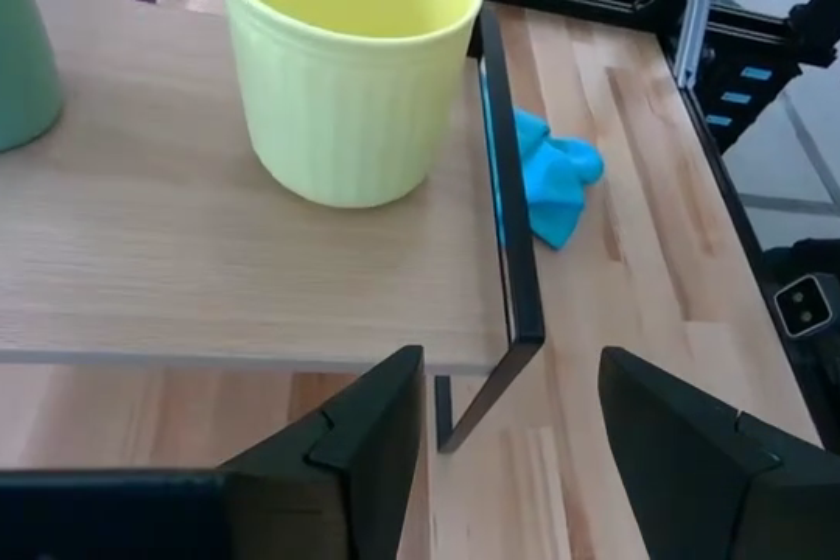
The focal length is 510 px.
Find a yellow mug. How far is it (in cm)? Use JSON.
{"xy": [349, 63], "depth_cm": 15.2}
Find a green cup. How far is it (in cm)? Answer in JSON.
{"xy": [16, 83], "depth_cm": 18.5}
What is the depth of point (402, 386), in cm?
8.4
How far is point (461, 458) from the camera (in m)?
0.326
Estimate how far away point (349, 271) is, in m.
0.209
